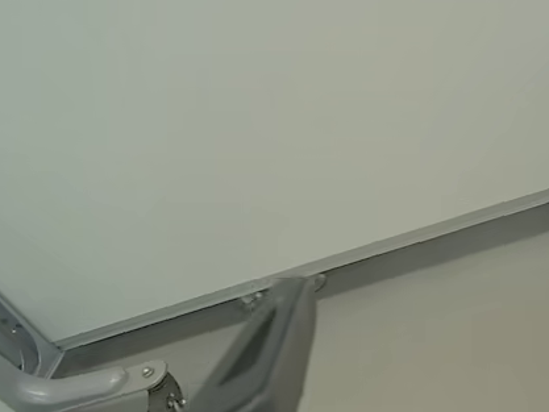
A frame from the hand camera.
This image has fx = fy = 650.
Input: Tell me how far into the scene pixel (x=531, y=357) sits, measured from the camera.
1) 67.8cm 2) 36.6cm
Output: 1
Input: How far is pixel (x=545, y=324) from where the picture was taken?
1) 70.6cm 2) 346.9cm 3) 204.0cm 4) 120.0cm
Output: 1
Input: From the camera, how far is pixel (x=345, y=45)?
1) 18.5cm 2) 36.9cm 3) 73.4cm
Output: 3
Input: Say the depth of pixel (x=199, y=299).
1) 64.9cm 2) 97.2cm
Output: 2
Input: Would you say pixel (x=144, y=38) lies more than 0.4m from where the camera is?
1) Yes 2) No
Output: 1
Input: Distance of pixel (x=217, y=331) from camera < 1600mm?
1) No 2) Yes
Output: 2
